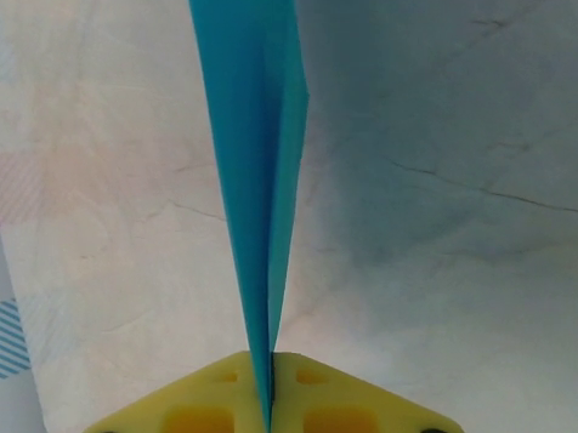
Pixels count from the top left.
Along the optical axis, the point at column 366, row 13 is offset behind the point at column 339, row 374 by 2.1 in.
Relative to the camera, the point at column 462, row 204 sits at a depth of 5.0 in.
Comparing how far the point at column 479, row 323 and the point at column 109, row 56 are from the camera, the farther is the point at column 109, row 56.
